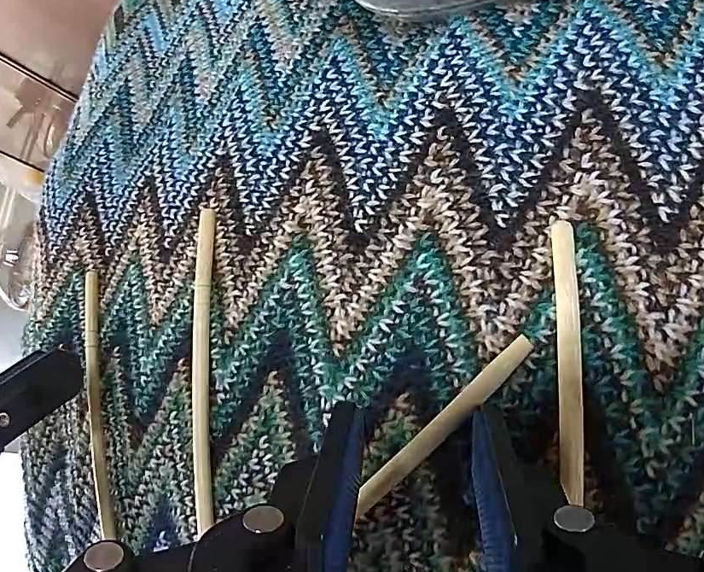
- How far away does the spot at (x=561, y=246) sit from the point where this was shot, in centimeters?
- 11.6 cm
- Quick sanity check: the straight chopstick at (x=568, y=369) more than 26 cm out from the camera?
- No
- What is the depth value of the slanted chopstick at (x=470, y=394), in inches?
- 4.7 in
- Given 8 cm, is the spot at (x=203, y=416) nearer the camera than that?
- No
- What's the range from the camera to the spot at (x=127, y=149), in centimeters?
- 22.4 cm
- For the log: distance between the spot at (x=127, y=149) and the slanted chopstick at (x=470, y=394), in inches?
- 7.5 in
